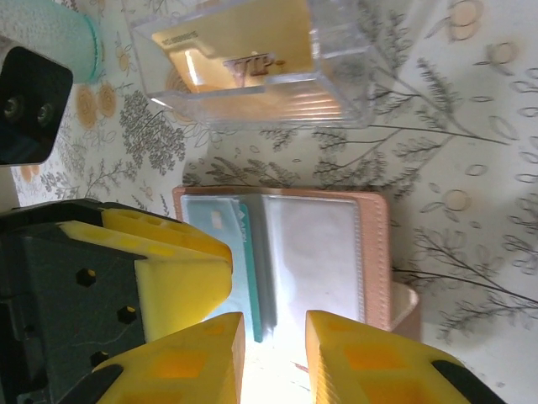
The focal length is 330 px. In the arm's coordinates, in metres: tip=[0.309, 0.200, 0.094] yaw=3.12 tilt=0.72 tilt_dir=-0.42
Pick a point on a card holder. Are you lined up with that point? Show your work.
Card holder: pixel (322, 258)
Going straight down, the gripper lands at: (367, 261)
Gap right in the picture ~ -0.024 m
Gap up in the picture ~ -0.005 m
Picture right, in the arm's axes = (cos(yaw), sin(yaw)) = (cos(3.12), sin(3.12)) = (-1.000, 0.022)
Picture up, in the arm's axes = (-sin(yaw), cos(yaw)) = (-0.022, -1.000)
Move = gap right * picture right + gap up * picture up = -0.024 * (-1.000, 0.022) + (-0.005) * (-0.022, -1.000) = (0.024, 0.004) m
New position = tip + move = (0.309, 0.200) + (0.024, 0.004) = (0.333, 0.204) m
Length of the move = sqrt(0.024**2 + 0.004**2) = 0.024 m
Lined up (within 0.02 m)? 0.024 >= 0.02, so no
